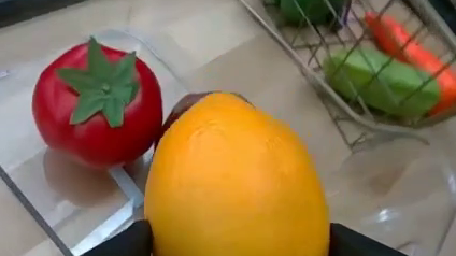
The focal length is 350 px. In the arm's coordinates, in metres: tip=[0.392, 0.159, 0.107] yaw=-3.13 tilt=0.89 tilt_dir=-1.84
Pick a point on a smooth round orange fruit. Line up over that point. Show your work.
Smooth round orange fruit: at (236, 214)
Spot straight below the gripper: (239, 239)
Offset right in the picture ≈ -0.010 m
Offset up in the picture ≈ -0.001 m
Picture right, in the arm's axes = (cos(yaw), sin(yaw)) = (cos(-3.13), sin(-3.13)) = (-1.000, -0.012)
Picture up, in the arm's axes = (-sin(yaw), cos(yaw)) = (0.012, -1.000)
Move = offset right · picture right + offset up · picture up = -0.010 · (-1.000, -0.012) + (-0.001) · (0.012, -1.000) = (0.010, 0.001) m
Goal = tip + move = (0.392, 0.159) + (0.010, 0.001) = (0.402, 0.160) m
Distance to move = √(0.010² + 0.001²) = 0.010 m
Lined up already (within 0.02 m)? 0.010 < 0.02, so yes
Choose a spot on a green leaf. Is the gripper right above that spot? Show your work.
Green leaf: at (98, 100)
Spot straight below the gripper: (239, 239)
Offset right in the picture ≈ -0.051 m
Offset up in the picture ≈ 0.080 m
Picture right, in the arm's axes = (cos(yaw), sin(yaw)) = (cos(-3.13), sin(-3.13)) = (-1.000, -0.012)
Picture up, in the arm's axes = (-sin(yaw), cos(yaw)) = (0.012, -1.000)
Move = offset right · picture right + offset up · picture up = -0.051 · (-1.000, -0.012) + 0.080 · (0.012, -1.000) = (0.052, -0.079) m
Goal = tip + move = (0.392, 0.159) + (0.052, -0.079) = (0.444, 0.080) m
Distance to move = √(0.052² + (-0.079)²) = 0.095 m
Lined up (within 0.02 m)? 0.095 ≥ 0.02, so no
